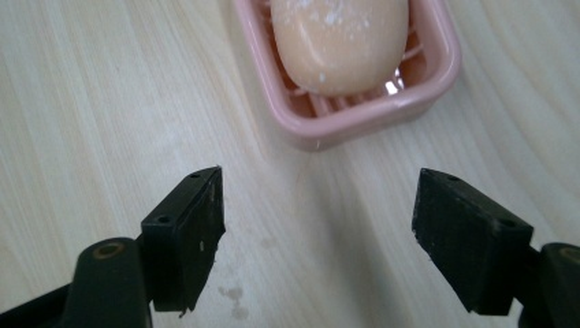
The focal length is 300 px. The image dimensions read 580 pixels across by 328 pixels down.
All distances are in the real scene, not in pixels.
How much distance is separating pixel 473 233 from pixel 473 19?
5.59 inches

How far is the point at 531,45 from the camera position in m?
0.15

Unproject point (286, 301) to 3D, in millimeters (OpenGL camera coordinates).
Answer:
(-2, -71, -152)

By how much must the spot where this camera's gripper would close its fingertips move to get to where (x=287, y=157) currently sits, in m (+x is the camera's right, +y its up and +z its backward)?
(-0.010, 0.010, -0.046)

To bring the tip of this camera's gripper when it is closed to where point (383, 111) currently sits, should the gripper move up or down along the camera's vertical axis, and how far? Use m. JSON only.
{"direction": "up", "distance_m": 0.028}

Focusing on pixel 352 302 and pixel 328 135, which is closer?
pixel 328 135

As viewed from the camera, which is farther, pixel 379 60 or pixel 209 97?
pixel 209 97

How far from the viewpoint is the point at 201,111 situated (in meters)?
0.17

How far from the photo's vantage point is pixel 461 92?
0.15m

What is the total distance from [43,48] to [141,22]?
64 mm

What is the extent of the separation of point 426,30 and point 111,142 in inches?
6.87

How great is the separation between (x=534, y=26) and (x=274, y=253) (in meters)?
0.18

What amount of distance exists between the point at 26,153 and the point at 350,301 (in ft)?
0.66

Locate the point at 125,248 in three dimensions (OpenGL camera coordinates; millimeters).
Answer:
(-36, -19, -65)

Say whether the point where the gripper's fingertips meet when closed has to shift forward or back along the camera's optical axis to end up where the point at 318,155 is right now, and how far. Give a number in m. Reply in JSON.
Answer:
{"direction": "forward", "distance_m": 0.045}

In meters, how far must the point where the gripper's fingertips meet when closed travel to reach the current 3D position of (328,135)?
0.03

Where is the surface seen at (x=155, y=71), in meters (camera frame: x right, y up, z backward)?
(-0.078, 0.053, -0.171)

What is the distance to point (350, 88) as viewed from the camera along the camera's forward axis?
12.3 cm

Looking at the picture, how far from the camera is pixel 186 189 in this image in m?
0.08

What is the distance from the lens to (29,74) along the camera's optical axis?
0.586 feet

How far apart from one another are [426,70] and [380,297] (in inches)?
4.38

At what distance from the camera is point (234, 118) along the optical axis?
0.536ft

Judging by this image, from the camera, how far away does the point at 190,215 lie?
0.236ft

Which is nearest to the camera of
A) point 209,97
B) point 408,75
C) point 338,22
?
point 338,22

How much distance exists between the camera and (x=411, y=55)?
139mm

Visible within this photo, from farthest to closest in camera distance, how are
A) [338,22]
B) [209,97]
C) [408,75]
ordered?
[209,97] > [408,75] > [338,22]

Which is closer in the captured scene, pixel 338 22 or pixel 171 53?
pixel 338 22
